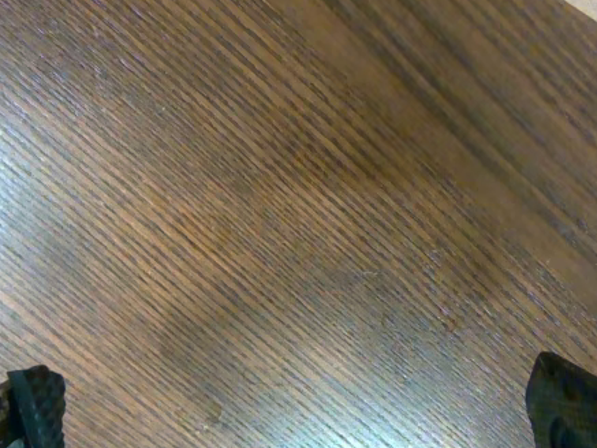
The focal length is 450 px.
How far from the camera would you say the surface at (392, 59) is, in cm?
10.3
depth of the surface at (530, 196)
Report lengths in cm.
10.9
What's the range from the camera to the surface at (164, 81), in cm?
10.4
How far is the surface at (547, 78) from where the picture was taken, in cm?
10.4
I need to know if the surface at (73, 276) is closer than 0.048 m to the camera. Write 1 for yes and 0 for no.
0
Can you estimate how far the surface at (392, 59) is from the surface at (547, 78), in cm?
3.6
